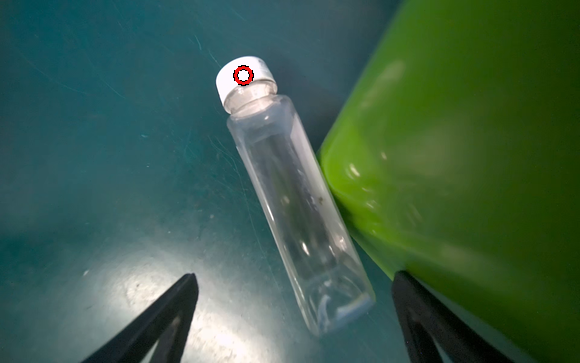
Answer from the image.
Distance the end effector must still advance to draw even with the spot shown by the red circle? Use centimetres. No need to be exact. 8 cm
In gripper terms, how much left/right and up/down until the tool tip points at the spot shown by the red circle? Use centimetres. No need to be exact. left 3 cm and up 8 cm
